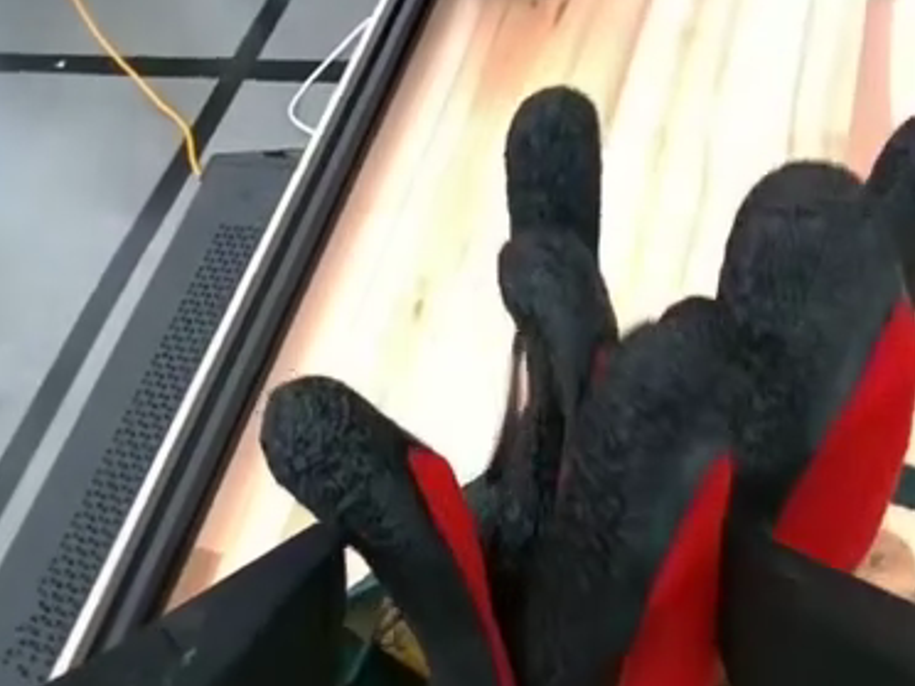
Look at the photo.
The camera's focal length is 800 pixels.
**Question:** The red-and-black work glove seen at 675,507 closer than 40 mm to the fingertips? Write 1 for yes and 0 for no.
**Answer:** 1

